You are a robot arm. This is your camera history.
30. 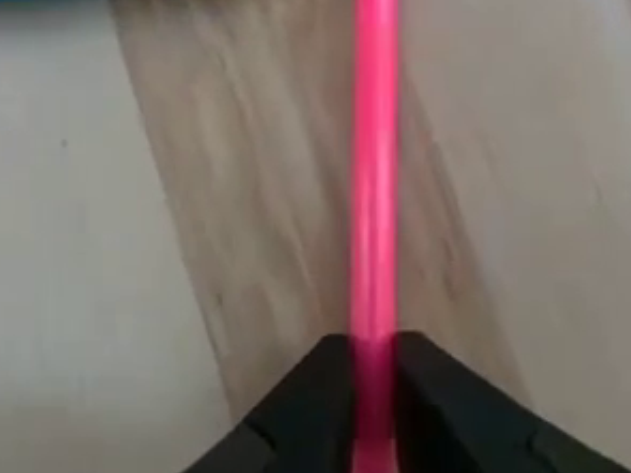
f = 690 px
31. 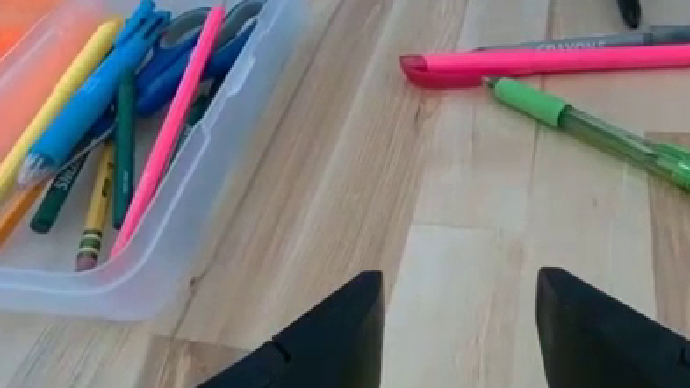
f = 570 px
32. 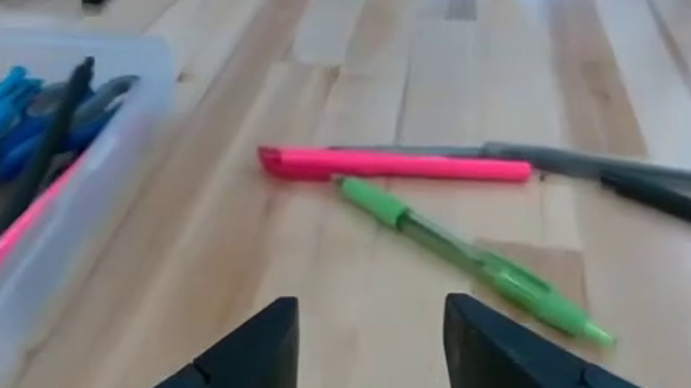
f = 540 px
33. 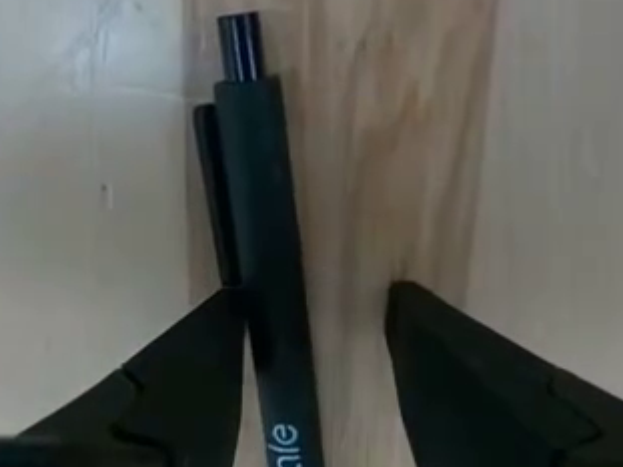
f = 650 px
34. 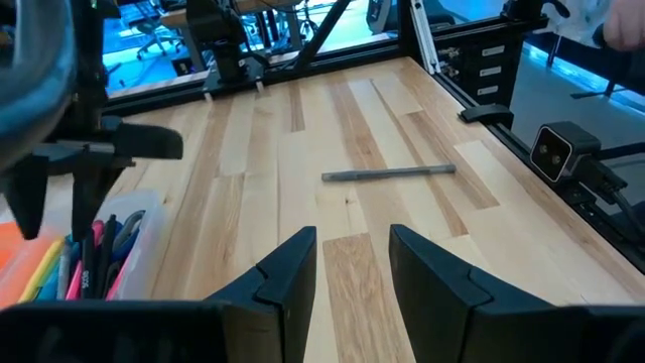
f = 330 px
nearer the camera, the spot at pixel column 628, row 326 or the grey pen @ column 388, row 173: the spot at pixel column 628, row 326
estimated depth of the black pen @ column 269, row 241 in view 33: 0.084 m
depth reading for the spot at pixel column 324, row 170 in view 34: 0.411 m
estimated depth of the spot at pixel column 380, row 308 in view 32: 0.217 m
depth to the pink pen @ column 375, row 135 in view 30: 0.109 m
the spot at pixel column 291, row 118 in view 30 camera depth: 0.112 m
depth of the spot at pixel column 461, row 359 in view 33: 0.079 m
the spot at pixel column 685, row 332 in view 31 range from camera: 0.165 m
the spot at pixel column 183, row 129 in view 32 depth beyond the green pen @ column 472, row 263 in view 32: 0.082 m
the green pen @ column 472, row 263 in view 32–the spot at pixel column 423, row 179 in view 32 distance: 0.063 m
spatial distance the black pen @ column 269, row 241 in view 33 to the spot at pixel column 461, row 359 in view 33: 0.028 m
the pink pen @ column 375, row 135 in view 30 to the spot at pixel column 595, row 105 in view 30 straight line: 0.039 m
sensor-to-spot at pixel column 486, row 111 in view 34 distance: 0.439 m
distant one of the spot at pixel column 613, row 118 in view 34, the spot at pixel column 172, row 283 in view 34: the spot at pixel column 613, row 118 in view 34
